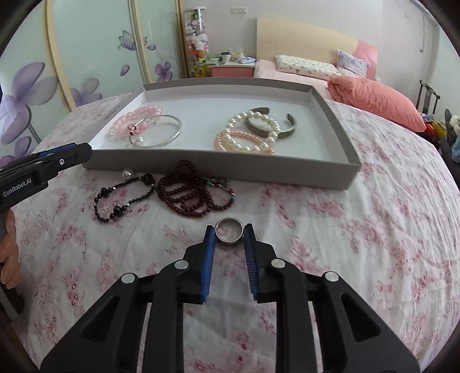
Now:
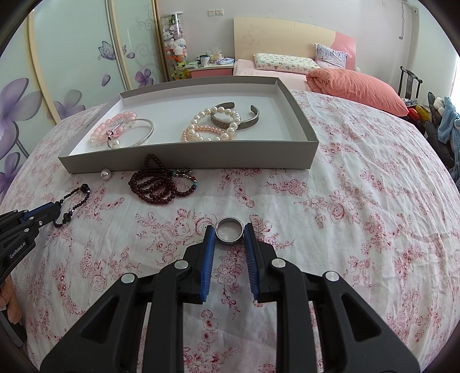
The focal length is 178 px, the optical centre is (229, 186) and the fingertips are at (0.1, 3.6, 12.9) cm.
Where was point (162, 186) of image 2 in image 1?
[195, 197]
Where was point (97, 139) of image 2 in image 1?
[117, 133]
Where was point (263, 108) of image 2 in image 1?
[299, 118]
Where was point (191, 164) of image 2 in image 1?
[228, 174]
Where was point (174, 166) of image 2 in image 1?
[208, 175]
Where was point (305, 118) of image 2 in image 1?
[346, 136]
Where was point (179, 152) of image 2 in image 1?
[216, 161]
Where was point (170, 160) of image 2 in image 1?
[205, 168]
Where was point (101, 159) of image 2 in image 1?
[124, 158]
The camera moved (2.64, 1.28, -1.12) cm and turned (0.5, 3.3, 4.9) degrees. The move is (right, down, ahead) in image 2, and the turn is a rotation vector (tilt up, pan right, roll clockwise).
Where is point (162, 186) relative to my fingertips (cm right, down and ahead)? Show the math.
Match in image 1: (195, 197)
Lens distortion: too large to triangulate
Depth by eye ≈ 16.0 cm
Right of the camera ≈ -6.4 cm
Down from the camera ≈ 0.0 cm
From the fingertips = (right, down, depth) - fingertips = (-6.4, 0.0, 16.0) - (0.1, 3.6, 12.9) = (-6.5, -3.6, 3.1) cm
Between the fingers? no
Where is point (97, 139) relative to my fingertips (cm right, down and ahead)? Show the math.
Match in image 1: (117, 133)
Lens distortion: too large to triangulate
Depth by eye ≈ 21.4 cm
Right of the camera ≈ -20.7 cm
Down from the camera ≈ -7.4 cm
From the fingertips = (right, down, depth) - fingertips = (-20.7, -7.4, 21.4) - (0.1, 3.6, 12.9) = (-20.8, -11.0, 8.5) cm
Between the fingers? no
